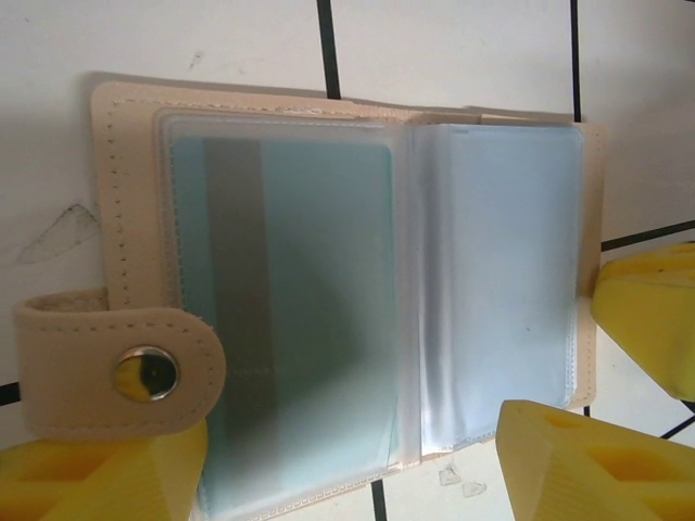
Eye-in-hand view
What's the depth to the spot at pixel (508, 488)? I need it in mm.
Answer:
88 millimeters
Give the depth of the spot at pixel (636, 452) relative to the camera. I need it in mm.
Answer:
69 millimeters
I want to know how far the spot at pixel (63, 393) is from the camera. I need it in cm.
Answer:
6.7 centimeters
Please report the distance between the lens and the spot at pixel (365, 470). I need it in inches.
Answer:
4.6 inches
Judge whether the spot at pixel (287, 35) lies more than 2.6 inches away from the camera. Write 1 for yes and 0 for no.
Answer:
1
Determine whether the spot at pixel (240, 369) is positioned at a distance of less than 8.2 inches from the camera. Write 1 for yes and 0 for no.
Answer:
1
